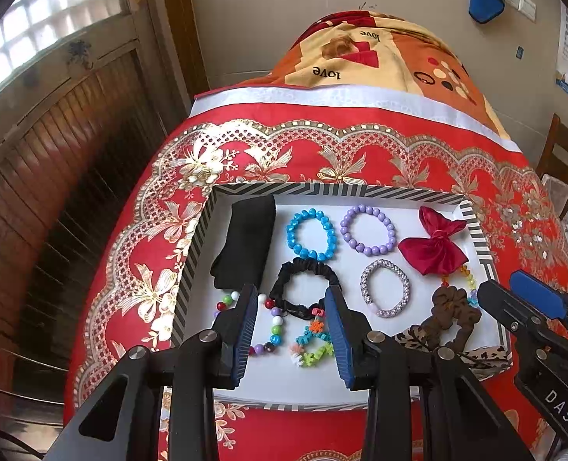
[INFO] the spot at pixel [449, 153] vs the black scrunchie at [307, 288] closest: The black scrunchie at [307, 288].
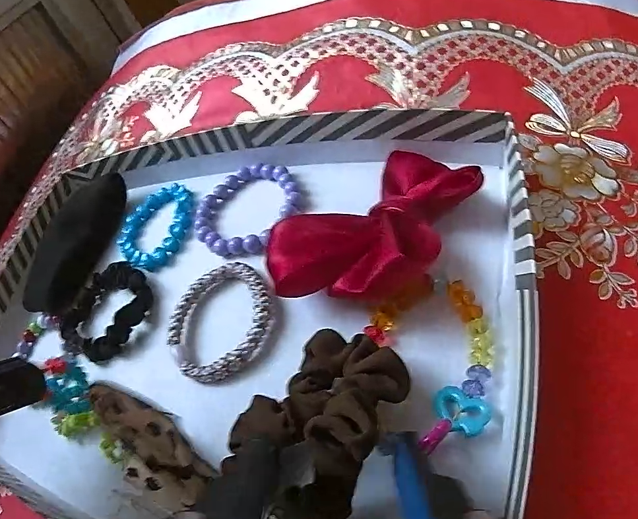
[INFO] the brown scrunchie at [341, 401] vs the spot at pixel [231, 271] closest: The brown scrunchie at [341, 401].
